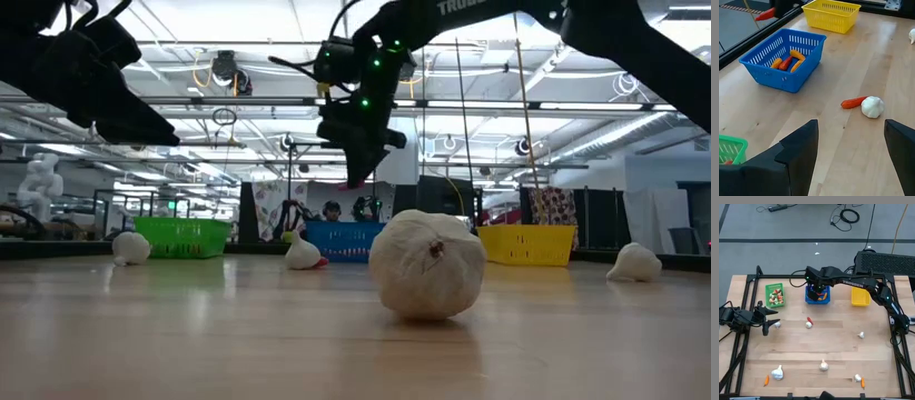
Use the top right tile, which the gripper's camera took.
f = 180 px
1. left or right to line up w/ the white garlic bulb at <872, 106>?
right
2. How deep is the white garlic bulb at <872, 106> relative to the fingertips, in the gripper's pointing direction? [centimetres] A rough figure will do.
17
